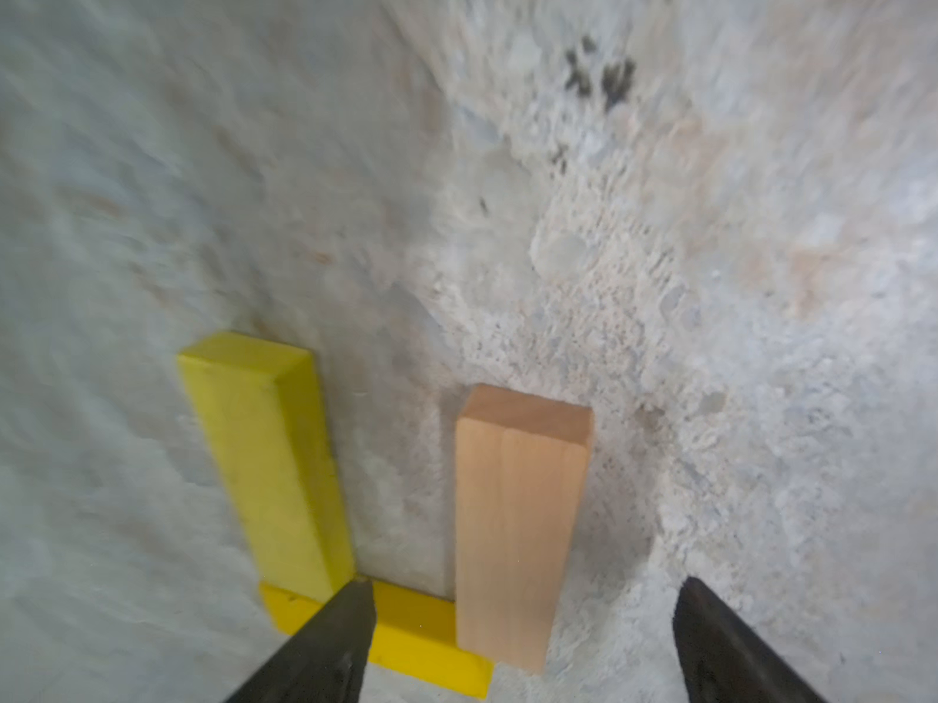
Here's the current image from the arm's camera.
Prompt: For alignment with the yellow block at (249, 378), what lateral step should the arm take? Report lengths in cm.
Response: 6.3 cm left.

Prompt: how far forward along the gripper's pointing direction is the yellow block at (249, 378) relative to the finger tips
Report lengths in cm.
Response: 1.7 cm.

Prompt: In the wrist cam view, is the yellow block at (249, 378) up or down from where the gripper points, and by how much? Report lengths in cm.
Response: 4.5 cm up.

